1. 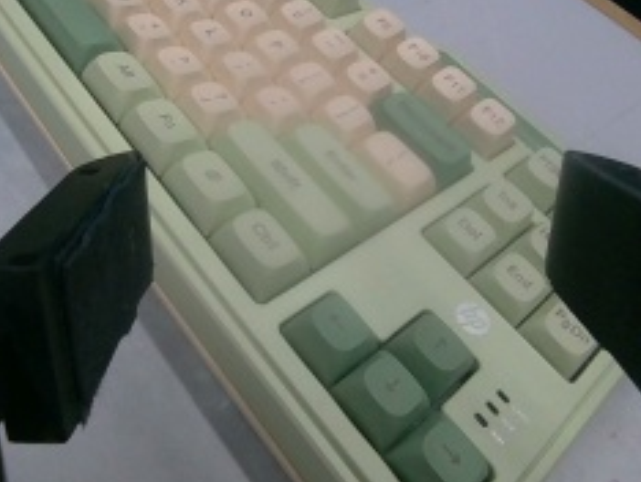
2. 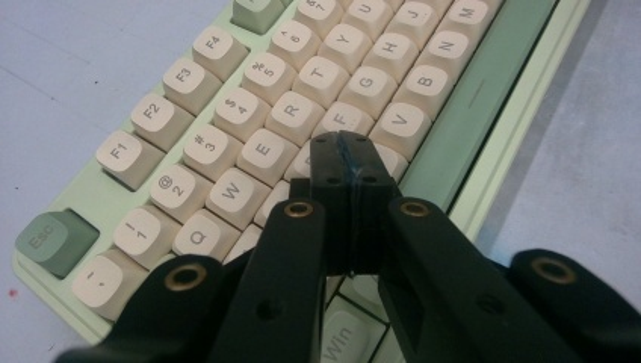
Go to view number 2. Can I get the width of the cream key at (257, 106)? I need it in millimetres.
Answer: 17
